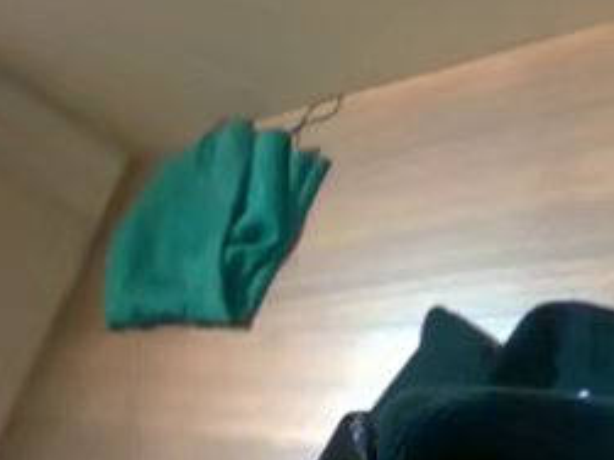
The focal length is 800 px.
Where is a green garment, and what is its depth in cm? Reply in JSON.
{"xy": [209, 231], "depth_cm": 83.1}
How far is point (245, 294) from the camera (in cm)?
78.1
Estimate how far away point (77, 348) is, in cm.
95.0
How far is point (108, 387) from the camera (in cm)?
86.3
